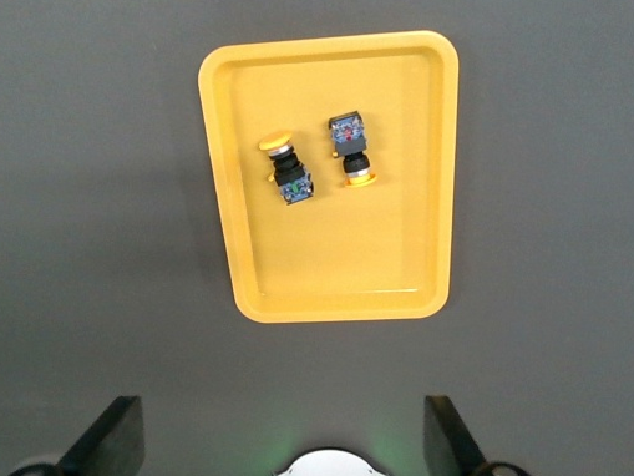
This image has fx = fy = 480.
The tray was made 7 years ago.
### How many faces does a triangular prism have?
A triangular prism has five faces.

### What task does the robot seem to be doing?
Picking up parts from a container

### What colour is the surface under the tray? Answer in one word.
Grey

### Tell me the distance between the camera and the tray at x=340, y=268. [centimeters] Number only.
61

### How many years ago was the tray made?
The tray was made 7 years ago.

### Quick check: how far is the tray at x=340, y=268 from the spot at pixel x=168, y=140? [centimeters] Number only.
26

### Could you check if the spot at pixel x=118, y=15 is closer to the camera than 100 centimetres? Answer yes or no.
Yes.

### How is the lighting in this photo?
Fairly even, with soft shadows

